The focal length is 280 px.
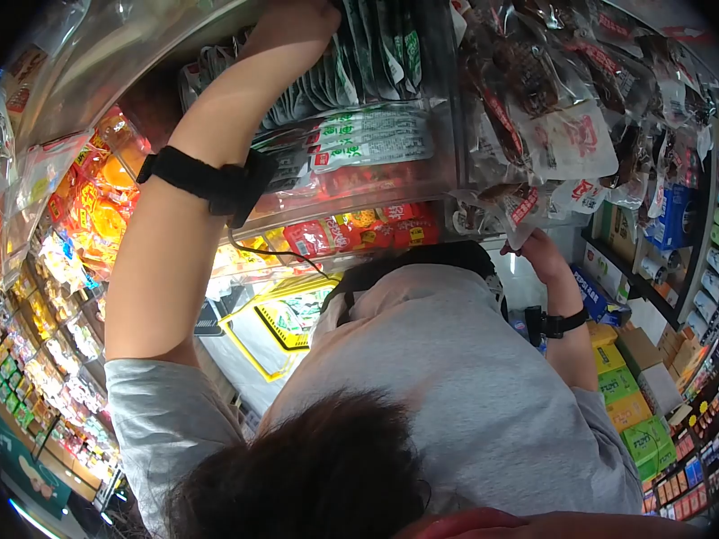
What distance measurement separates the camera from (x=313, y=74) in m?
0.23

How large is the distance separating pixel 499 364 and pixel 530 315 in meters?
0.28

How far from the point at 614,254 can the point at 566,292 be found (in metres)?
1.05

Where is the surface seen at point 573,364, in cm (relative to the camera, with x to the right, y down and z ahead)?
(32.7, 14.4, 31.0)

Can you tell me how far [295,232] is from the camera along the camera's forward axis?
1.569ft

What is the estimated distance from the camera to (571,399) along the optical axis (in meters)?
0.18

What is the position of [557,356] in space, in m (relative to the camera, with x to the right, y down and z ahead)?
(0.307, 0.135, 0.335)

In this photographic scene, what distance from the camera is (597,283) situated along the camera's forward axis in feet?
3.42

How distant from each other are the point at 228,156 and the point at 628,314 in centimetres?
166.6

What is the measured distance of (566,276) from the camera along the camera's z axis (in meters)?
0.33

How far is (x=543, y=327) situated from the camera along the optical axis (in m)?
0.37

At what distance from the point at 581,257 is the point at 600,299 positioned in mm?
314

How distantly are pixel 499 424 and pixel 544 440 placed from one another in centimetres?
4.2

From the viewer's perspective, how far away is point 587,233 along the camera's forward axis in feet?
3.56

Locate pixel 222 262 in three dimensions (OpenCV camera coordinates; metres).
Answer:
(-0.315, -0.018, 0.580)

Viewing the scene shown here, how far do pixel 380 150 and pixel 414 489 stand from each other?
11.87 inches

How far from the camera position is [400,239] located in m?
0.48

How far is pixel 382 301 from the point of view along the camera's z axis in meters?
0.39
